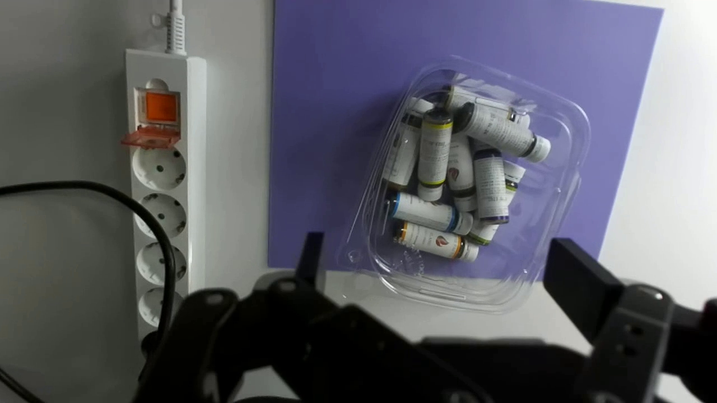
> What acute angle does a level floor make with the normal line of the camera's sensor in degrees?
73 degrees
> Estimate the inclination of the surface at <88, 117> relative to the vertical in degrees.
90 degrees
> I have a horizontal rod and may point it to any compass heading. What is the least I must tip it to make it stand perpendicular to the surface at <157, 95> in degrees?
81 degrees
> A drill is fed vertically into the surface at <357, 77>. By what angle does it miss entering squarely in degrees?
1 degree
